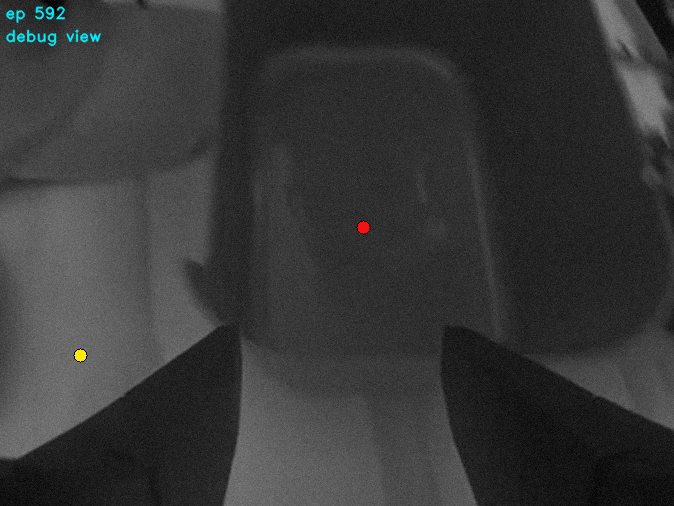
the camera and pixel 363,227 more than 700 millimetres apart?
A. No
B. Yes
A.

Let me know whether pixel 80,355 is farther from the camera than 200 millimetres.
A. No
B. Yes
B.

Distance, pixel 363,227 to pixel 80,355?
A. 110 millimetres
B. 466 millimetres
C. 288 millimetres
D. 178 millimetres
D.

